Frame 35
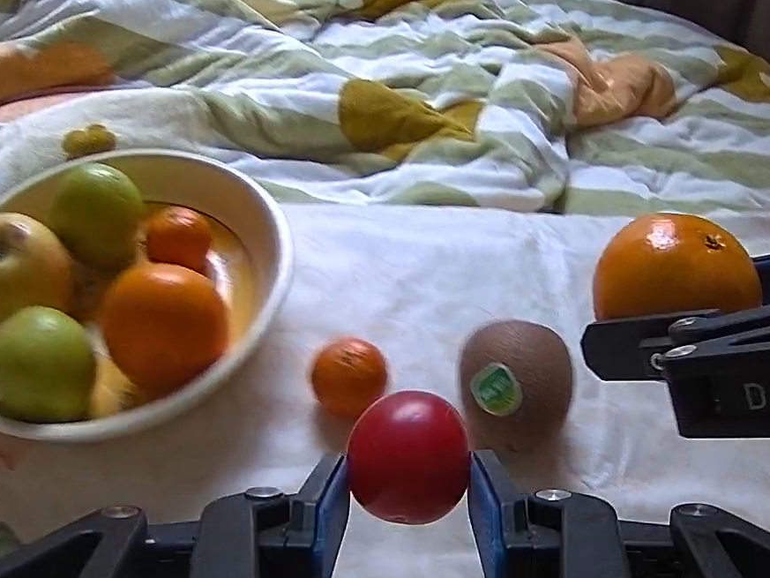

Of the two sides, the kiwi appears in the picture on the right.
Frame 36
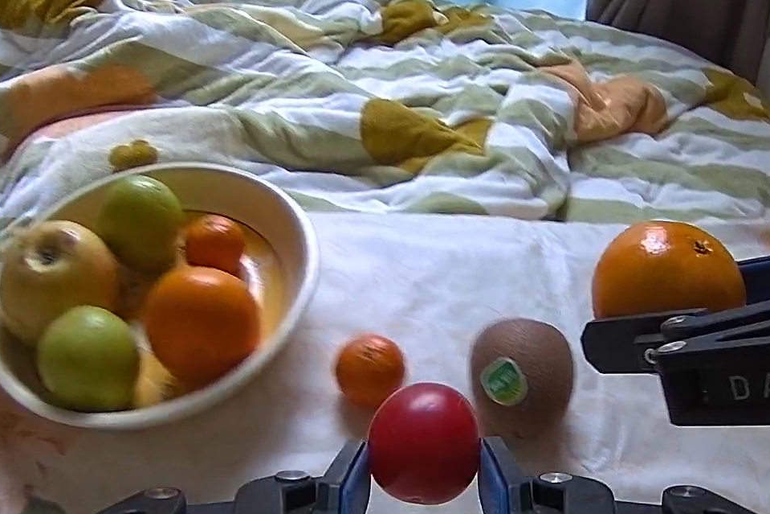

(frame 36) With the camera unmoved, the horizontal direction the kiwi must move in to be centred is left.
